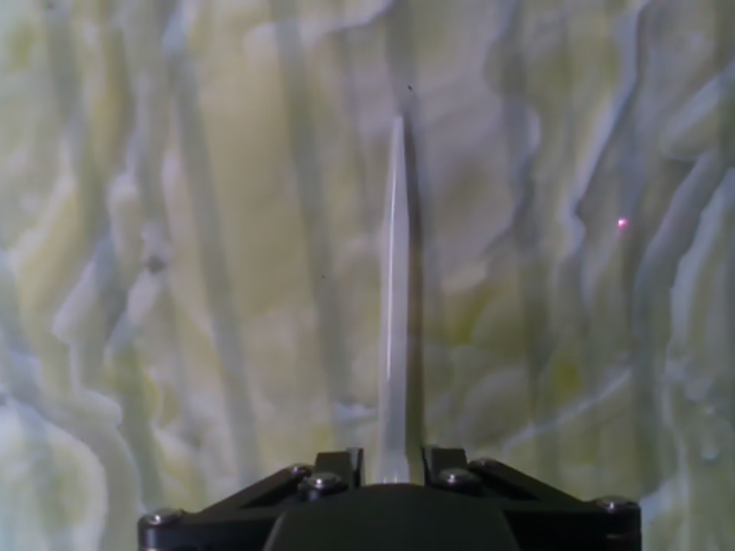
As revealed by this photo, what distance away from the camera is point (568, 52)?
0.250m

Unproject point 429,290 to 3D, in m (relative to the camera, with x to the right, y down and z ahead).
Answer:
(0.024, 0.006, 0.267)

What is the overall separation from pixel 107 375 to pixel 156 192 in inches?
2.92

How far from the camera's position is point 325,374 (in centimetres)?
27.3

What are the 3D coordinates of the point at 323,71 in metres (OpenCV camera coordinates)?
(-0.016, -0.074, 0.251)

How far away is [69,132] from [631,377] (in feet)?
0.763

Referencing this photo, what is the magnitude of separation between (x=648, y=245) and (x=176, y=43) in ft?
0.624

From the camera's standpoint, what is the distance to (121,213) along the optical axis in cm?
26.2

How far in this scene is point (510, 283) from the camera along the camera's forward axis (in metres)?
0.266

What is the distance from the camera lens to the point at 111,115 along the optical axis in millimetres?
255

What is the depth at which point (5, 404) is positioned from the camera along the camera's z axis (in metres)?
0.276

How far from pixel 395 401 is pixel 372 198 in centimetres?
8.1

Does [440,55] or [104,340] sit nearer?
[440,55]

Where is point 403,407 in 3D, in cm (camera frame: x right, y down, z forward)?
(1.4, 5.3, 27.5)

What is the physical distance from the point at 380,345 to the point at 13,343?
5.49 inches

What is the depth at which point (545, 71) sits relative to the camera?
251 mm

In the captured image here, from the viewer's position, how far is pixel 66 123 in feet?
0.839

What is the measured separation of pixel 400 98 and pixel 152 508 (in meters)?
0.189

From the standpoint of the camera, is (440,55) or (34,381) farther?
(34,381)

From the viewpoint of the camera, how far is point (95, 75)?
0.829 ft
